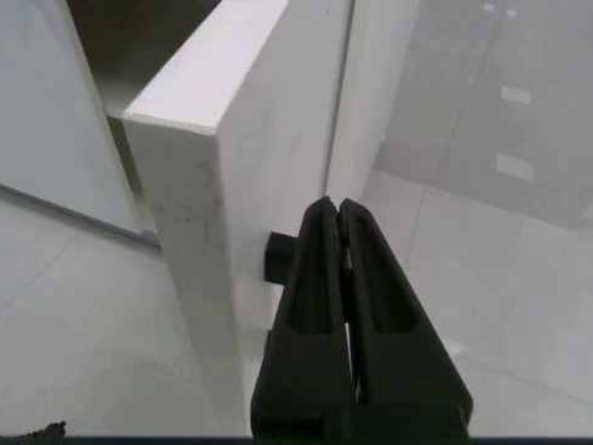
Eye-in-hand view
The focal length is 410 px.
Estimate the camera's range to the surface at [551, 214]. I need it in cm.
107.5 cm.
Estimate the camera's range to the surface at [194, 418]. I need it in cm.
72.2 cm.
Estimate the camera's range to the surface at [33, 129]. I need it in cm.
75.7 cm.
